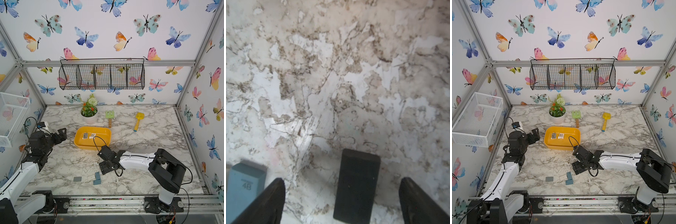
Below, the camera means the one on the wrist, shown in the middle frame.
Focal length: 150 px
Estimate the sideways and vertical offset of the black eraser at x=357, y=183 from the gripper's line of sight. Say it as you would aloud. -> right by one centimetre, then up by zero centimetres
